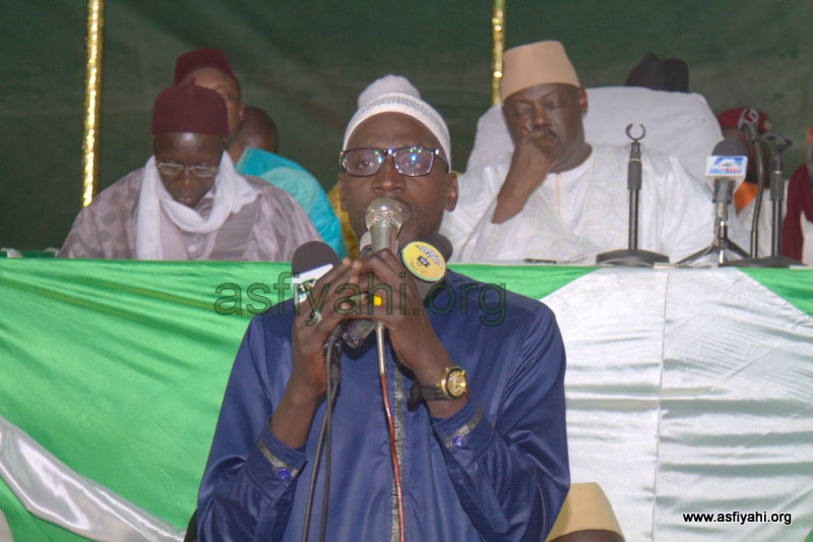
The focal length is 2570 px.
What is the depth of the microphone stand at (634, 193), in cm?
500.0
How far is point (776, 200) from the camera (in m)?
4.930
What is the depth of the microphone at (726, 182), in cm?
497.0
